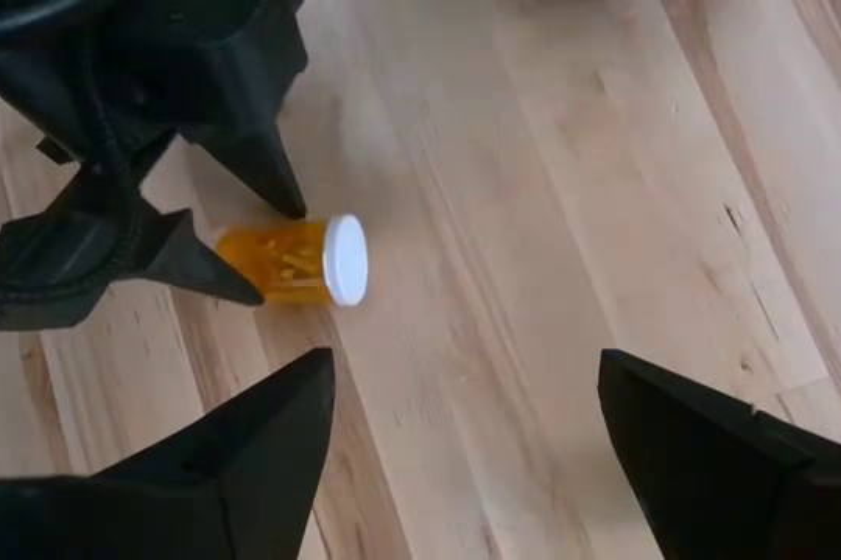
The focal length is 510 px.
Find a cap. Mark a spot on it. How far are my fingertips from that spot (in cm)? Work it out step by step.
Where the fingertips would meet: pixel (472, 368), depth ≈ 10.9 cm
Cap: pixel (346, 254), depth ≈ 25.0 cm
Ahead = object depth - fingertip depth = 25.0 - 10.9 = 14.1 cm
Right of the fingertips ≈ -4.8 cm
Down from the fingertips ≈ -3.2 cm
Total distance = √(ahead² + right² + down²) = √(14.1² + (-4.8)² + (-3.2)²) = 15.2 cm
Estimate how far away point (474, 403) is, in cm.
26.2
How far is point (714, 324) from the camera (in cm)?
24.9
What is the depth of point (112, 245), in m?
0.17
